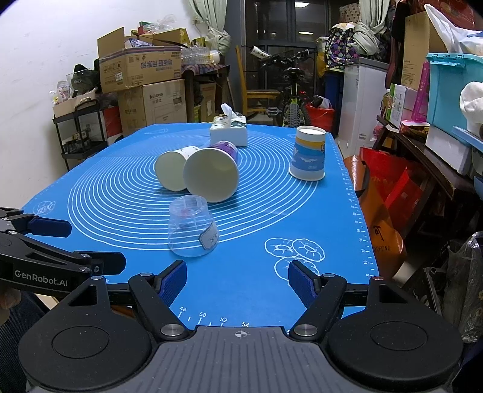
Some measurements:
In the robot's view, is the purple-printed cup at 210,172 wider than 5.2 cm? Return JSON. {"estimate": true}
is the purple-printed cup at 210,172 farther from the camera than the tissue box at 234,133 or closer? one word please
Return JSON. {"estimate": "closer"}
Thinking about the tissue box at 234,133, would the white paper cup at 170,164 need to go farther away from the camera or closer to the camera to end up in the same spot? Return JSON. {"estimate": "farther"}
